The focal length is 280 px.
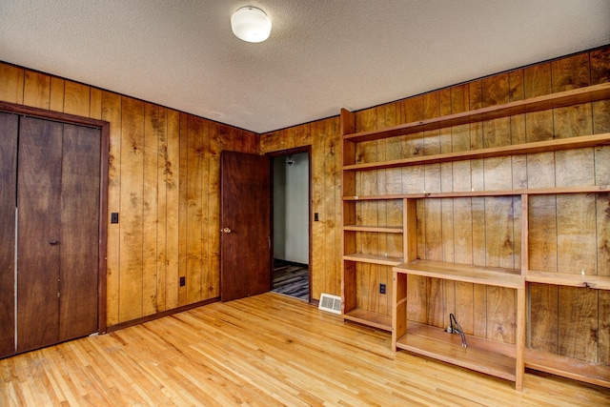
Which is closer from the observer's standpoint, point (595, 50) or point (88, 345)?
point (595, 50)

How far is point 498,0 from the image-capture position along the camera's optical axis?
165cm

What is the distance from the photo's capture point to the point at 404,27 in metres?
1.89

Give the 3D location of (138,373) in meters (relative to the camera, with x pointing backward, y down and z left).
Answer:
(-2.17, 1.31, 1.29)

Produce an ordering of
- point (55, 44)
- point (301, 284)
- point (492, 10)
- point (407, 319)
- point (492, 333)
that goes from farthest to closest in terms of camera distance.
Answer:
1. point (301, 284)
2. point (407, 319)
3. point (492, 333)
4. point (55, 44)
5. point (492, 10)

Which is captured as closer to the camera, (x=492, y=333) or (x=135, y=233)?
(x=492, y=333)

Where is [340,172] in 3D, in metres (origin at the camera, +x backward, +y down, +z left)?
(-3.37, -0.37, -0.43)

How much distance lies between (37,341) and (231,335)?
1671mm

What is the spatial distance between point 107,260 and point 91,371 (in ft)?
3.44

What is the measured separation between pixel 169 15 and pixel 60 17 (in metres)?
0.70

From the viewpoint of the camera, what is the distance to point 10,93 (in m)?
2.36

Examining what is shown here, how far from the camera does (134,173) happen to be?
307 cm

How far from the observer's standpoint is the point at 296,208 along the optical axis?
6301 millimetres

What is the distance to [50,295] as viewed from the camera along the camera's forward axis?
2.56 meters

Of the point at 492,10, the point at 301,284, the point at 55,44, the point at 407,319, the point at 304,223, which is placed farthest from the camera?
the point at 304,223

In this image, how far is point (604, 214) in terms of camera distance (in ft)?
6.89

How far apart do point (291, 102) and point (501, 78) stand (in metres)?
2.04

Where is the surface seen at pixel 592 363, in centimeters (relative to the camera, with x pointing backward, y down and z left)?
(-210, 120, -216)

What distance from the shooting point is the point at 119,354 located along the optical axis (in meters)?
2.45

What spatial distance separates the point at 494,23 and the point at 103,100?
3459 mm

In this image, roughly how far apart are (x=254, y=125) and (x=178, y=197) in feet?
4.83

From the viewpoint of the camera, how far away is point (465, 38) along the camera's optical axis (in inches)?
79.2

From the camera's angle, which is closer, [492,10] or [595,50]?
[492,10]
